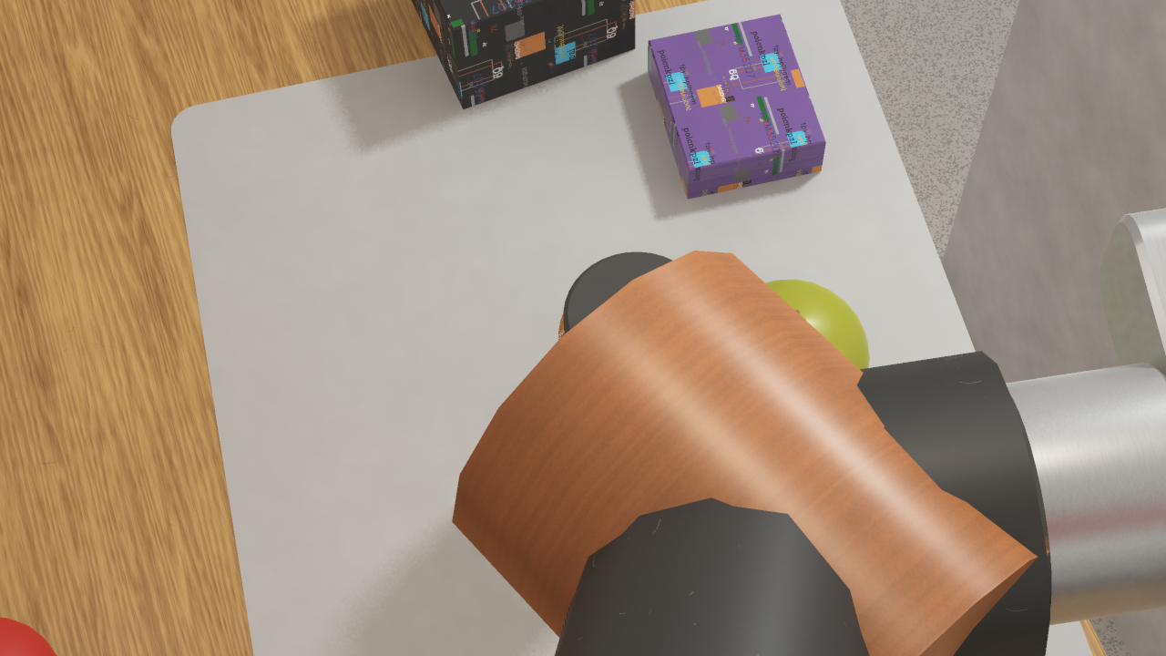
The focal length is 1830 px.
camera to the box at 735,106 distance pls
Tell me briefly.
Its depth is about 0.939 meters.
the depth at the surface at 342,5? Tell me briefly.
About 1.012 meters from the camera.
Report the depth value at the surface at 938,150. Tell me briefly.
It's 2.047 meters away.
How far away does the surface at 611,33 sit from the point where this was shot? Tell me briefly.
The depth is 0.971 meters.
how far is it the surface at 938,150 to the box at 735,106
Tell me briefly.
I'd say 1.155 meters.
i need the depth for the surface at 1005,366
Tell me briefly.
I'd estimate 1.852 meters.
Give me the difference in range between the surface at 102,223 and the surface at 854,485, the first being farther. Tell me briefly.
Close to 0.504 meters.
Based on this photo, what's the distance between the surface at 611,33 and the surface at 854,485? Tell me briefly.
0.564 meters
